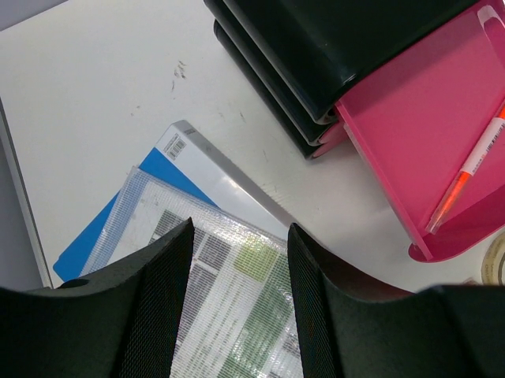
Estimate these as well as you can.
**Question:** Along the approach direction, how far is the blue folder seen at x=170, y=169 past the fingertips in cm? Answer in a sentence.
**Answer:** Ignoring sideways offset, the blue folder seen at x=170, y=169 is ahead of the fingertips along the gripper's pointing direction by 17.0 cm.

**Question:** Compared with the jaws, is the blue folder seen at x=170, y=169 on the left or the right? Answer in a sentence.
**Answer:** The side of the gripper that the blue folder seen at x=170, y=169 is on is the left.

